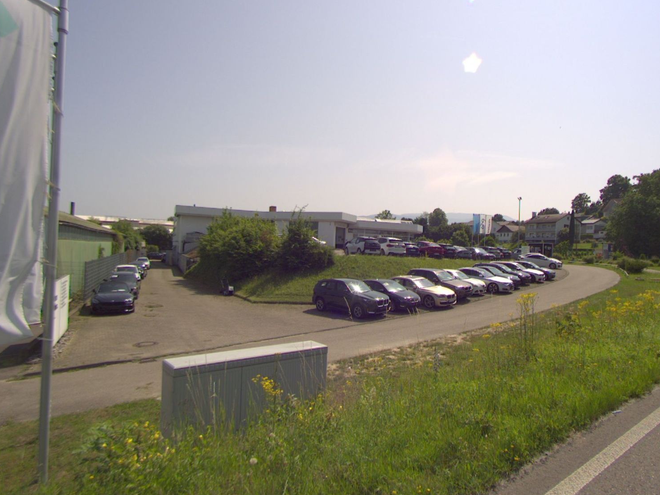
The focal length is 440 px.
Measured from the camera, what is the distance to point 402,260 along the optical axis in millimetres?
32884

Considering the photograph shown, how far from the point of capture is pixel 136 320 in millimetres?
19993

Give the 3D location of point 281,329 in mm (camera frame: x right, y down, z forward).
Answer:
(-1962, 3248, 18357)

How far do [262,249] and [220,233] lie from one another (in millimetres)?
6697

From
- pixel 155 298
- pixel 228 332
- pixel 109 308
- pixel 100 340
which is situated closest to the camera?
pixel 100 340

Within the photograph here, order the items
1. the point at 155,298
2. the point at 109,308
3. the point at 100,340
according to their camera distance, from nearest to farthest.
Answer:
the point at 100,340, the point at 109,308, the point at 155,298

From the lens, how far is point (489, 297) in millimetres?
27145

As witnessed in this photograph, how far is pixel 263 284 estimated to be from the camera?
29.2 m

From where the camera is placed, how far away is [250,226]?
1399 inches

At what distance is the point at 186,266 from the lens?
4819cm

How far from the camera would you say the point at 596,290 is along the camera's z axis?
94.0 ft

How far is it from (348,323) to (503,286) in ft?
45.2

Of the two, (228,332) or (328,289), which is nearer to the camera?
(228,332)

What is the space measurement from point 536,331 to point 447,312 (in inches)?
249

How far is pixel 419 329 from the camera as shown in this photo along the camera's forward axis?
17.5 metres

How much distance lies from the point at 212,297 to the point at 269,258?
4507mm

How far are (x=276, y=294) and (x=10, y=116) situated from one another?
73.3ft

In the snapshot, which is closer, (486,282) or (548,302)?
(548,302)

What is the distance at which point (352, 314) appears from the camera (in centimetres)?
2217

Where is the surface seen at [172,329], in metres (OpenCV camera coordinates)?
(-6.26, 3.16, 18.19)

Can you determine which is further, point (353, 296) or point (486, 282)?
point (486, 282)

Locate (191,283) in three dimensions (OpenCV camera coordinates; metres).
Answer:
(-11.63, 2.93, 38.52)

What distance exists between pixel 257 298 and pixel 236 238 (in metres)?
7.41
